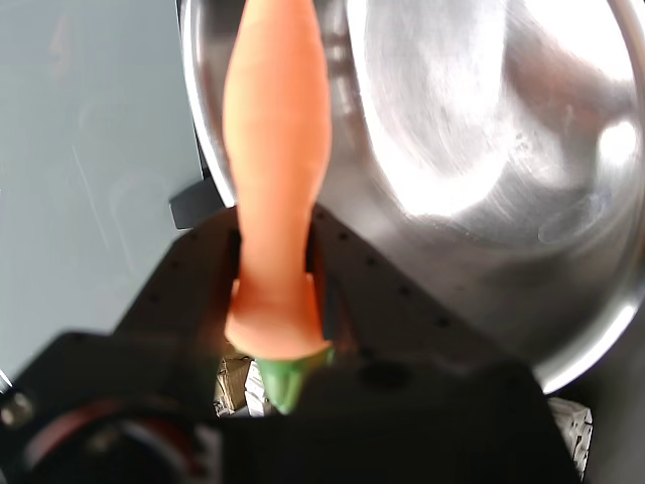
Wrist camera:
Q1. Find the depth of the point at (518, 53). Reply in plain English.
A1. About 16.3 cm from the camera.

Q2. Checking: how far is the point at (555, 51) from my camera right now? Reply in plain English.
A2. I'd say 14.8 cm.

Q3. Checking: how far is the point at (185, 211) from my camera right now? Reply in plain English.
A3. That's 46.3 cm.

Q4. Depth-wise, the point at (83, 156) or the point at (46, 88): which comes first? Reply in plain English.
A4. It's the point at (46, 88).

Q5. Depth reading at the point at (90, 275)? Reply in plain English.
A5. Looks like 44.0 cm.

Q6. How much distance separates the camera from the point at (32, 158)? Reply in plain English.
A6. Depth: 34.7 cm.

